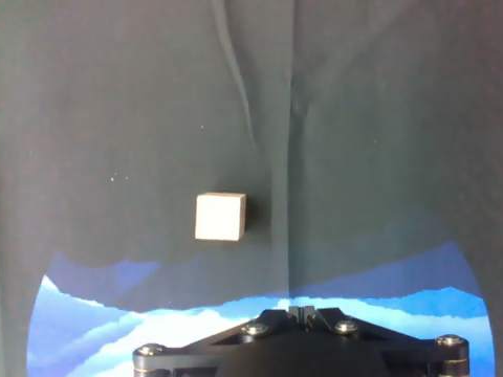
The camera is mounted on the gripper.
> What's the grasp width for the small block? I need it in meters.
0.033 m
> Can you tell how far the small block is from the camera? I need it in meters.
0.325 m
